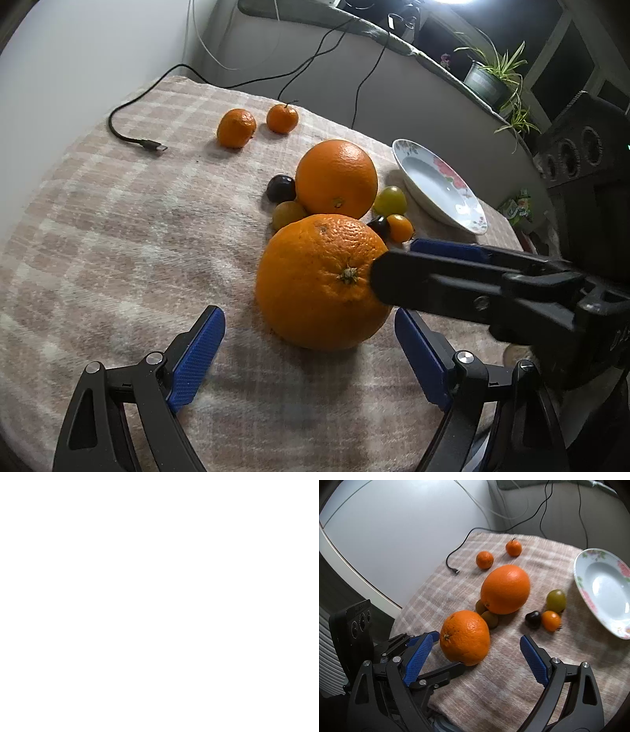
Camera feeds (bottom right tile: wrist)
Camera-to-spot at column 408, row 560 range?
=> ~11.6 in
How far does the camera sit from the spot at column 554, row 678?
=> ~1.9 in
For my depth test, please say which of the spot at column 553, row 613 and the spot at column 439, row 514 is the farther object.
=> the spot at column 439, row 514
